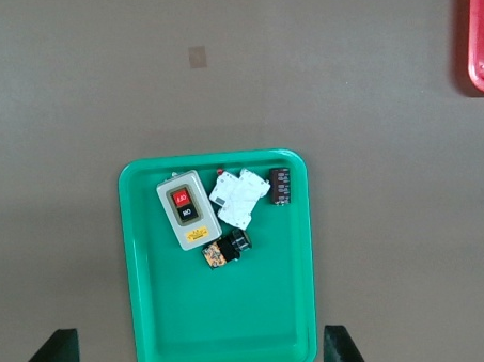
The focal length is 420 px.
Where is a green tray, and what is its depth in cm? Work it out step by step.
Location: (239, 318)
Opposite edges: (129, 273), (312, 258)
Size in pixels = √((312 − 129)² + (273 − 258)²) = 184 px
Physical size ≈ 26.4 cm
Distance from the camera = focal length × physical size / size in pixels = 420 × 26.4 / 184 = 60.3 cm
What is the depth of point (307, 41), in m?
0.58
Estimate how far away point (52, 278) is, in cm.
61.7
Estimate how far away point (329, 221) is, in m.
0.61
